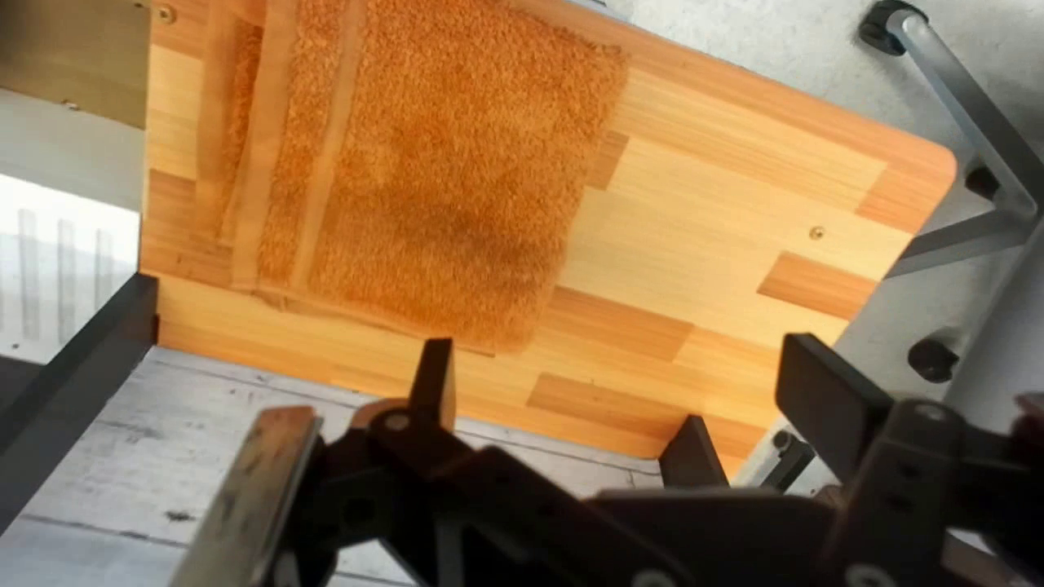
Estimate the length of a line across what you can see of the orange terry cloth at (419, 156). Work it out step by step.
True size ≈ 15.5 cm
Opposite edges: (272, 116), (579, 200)
Size in the image = √((579 - 272)² + (200 - 116)²) = 318 px
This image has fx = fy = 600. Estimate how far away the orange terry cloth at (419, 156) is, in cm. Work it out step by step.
Depth = focal length · true size / size in the image = 600 · 15.5 / 318 = 29.2 cm
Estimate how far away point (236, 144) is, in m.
0.29
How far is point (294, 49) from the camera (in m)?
0.27
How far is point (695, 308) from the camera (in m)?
0.34
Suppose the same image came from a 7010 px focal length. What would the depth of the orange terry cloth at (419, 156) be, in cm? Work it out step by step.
Depth = focal length · true size / size in the image = 7010 · 15.5 / 318 = 341.7 cm
